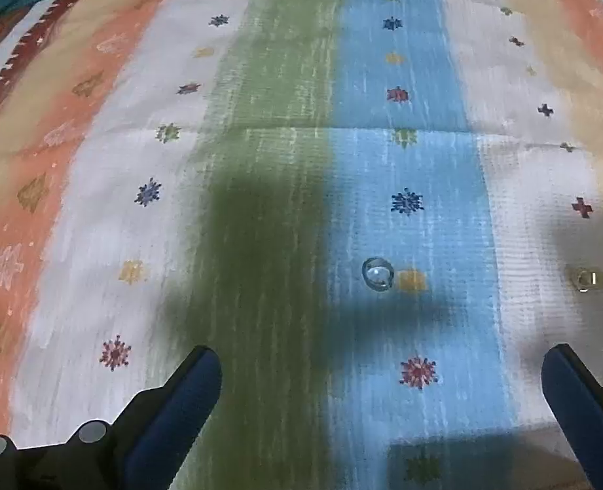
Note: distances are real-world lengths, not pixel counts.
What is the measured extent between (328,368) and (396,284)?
67 mm

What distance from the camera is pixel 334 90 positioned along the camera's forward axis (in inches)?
12.84

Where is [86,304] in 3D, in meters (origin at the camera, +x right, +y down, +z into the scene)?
(-0.148, 0.040, 0.245)

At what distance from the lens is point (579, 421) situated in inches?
2.95

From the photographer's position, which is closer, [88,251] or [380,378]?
[380,378]

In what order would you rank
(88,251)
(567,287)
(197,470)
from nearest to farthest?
(197,470)
(567,287)
(88,251)

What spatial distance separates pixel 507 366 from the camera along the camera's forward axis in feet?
0.701

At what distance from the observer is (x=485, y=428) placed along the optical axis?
198 mm

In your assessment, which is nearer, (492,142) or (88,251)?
(88,251)

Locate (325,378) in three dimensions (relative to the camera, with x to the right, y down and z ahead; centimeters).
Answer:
(1.2, 7.5, 21.8)

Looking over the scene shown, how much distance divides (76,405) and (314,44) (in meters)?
0.360

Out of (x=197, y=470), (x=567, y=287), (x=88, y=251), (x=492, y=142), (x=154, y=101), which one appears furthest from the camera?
(x=154, y=101)

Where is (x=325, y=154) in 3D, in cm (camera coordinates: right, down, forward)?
(1.7, -6.7, 29.2)

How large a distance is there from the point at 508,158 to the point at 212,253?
9.08 inches

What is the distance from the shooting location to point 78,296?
248 mm

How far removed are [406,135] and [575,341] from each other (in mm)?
196

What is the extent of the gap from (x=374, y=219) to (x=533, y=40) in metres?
0.318

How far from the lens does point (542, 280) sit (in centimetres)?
23.5

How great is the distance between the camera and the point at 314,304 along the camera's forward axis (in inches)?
9.43

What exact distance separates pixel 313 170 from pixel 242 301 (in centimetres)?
10.7

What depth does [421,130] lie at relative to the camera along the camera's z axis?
299mm

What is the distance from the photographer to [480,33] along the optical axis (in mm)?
363

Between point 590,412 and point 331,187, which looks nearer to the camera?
point 590,412
